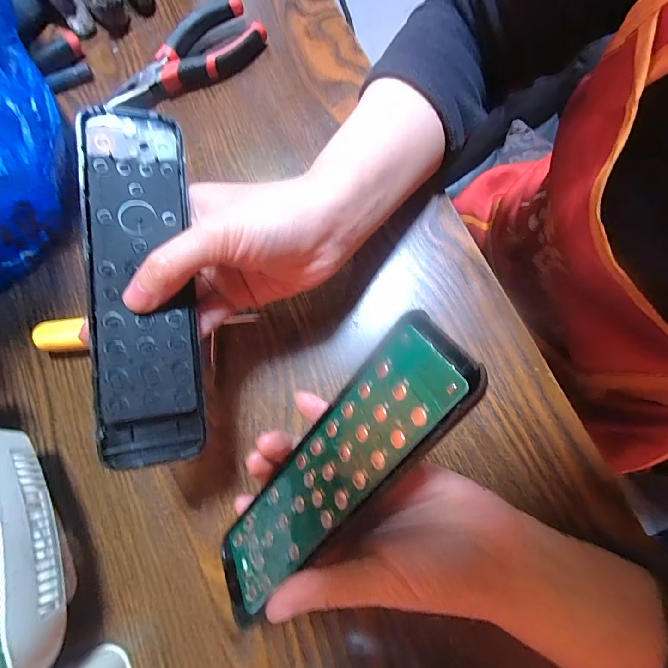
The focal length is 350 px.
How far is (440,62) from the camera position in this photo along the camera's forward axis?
216 millimetres

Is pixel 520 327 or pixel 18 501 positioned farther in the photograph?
pixel 520 327

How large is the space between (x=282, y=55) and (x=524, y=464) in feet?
1.222

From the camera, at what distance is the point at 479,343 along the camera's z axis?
0.770 ft

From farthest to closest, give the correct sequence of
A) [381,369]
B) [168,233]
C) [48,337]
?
[48,337], [168,233], [381,369]

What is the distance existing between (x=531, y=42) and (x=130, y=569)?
1.343 ft

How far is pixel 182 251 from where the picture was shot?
0.492 feet

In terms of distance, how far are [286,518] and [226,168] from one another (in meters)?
0.256

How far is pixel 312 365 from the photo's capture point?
0.241 m

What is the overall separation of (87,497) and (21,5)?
1.403ft

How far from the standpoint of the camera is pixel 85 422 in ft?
0.781

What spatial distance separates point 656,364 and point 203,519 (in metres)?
0.308

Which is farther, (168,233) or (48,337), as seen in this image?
(48,337)

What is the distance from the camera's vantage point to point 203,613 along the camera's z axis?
208 millimetres

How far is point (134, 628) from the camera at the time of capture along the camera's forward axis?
0.686 feet

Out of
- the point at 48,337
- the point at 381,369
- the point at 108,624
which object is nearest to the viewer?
the point at 381,369

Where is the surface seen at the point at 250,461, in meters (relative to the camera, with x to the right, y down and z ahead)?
(-0.039, 0.059, 0.162)

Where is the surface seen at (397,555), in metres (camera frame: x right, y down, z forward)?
(0.027, 0.095, 0.149)

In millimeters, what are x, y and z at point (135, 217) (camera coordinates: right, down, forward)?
(-93, -54, 163)

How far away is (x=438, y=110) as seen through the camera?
216mm

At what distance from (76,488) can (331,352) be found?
191 mm

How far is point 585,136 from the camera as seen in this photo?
0.197m
